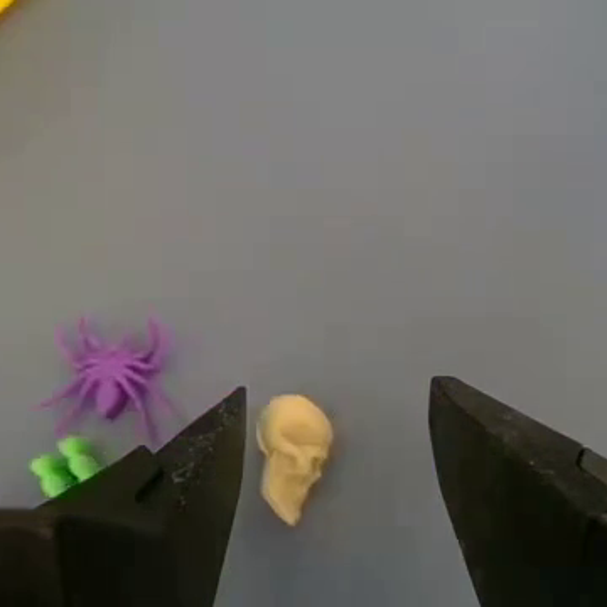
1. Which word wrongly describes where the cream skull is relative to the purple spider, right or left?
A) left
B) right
A
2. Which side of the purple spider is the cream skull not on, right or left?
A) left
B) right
A
